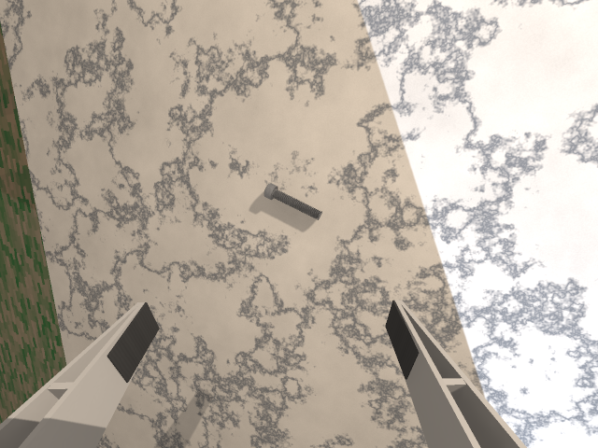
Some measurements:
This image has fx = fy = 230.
- Which is farther out, the spot at (34,317) or the bolt at pixel (291,201)? Tell me briefly.
- The spot at (34,317), I'd say.
- Depth-wise, the spot at (195,215) or the spot at (37,175): which comes first? Tell me briefly.
- The spot at (195,215), I think.
- what depth is the spot at (61,60) at
Report lengths in m. Tell me briefly.
- About 0.23 meters.
- Depth of the spot at (177,283) from the viewer, in m? Tell me briefly.
- Its depth is about 0.23 meters.
